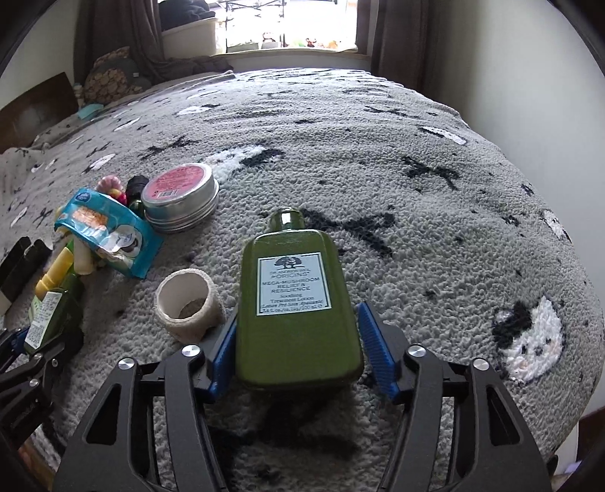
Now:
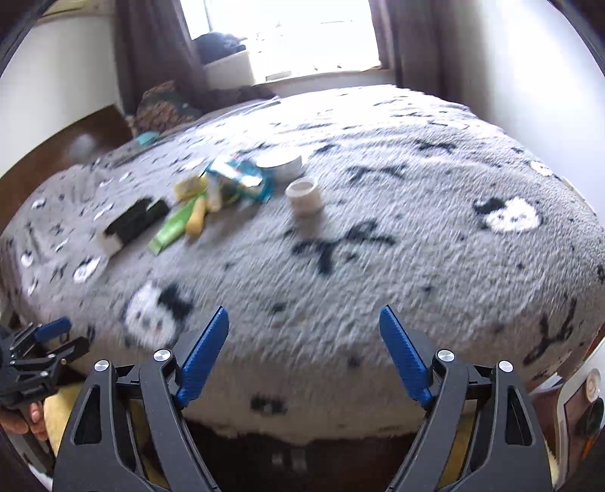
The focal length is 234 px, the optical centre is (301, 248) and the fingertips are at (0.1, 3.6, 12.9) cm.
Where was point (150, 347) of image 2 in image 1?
out of view
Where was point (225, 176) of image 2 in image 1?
[79, 232]
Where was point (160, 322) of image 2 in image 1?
out of view
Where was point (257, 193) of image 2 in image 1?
[129, 263]
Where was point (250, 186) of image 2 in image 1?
[116, 251]
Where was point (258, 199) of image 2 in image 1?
[132, 273]
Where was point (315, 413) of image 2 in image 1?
out of view
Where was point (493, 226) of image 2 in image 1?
[513, 372]
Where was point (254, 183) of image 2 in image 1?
[123, 245]
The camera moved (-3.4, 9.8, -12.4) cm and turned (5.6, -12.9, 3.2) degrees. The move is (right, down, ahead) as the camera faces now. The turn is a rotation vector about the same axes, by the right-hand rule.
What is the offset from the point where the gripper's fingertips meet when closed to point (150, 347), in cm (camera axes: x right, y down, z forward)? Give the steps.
Match in image 1: out of view, so can't triangulate
Estimated depth ≈ 16.4 cm
Right of the camera ≈ -13.6 cm
Down from the camera ≈ 8.9 cm
Offset = (right, down, depth) - fingertips = (-13.6, 8.9, 16.4) - (0.1, 3.6, 12.9) = (-13.7, 5.3, 3.5) cm
If I closed now, would that point be between the fingertips? no
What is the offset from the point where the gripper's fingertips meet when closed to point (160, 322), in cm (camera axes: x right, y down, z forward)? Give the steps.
Match in image 1: out of view, so can't triangulate
Estimated depth ≈ 17.4 cm
Right of the camera ≈ -12.7 cm
Down from the camera ≈ 6.6 cm
Offset = (right, down, depth) - fingertips = (-12.7, 6.6, 17.4) - (0.1, 3.6, 12.9) = (-12.8, 3.0, 4.5) cm
If I closed now, would that point be between the fingertips? no
